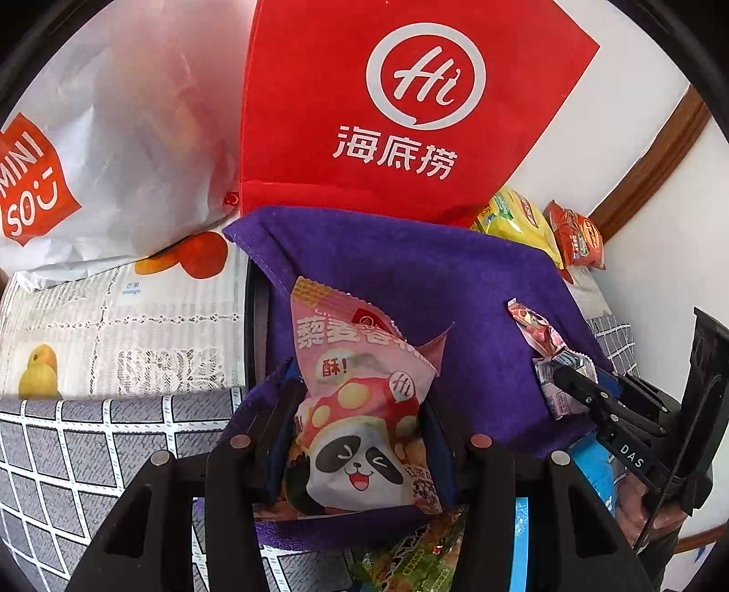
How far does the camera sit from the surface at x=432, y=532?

That's 9.0 cm.

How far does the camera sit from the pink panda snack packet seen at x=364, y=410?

That's 8.6 cm.

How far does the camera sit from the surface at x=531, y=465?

That's 6.4 cm.

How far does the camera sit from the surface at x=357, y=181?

That's 19.8 cm.

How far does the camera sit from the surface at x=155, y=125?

That's 10.1 cm.

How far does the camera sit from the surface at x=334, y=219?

That's 19.9 cm.

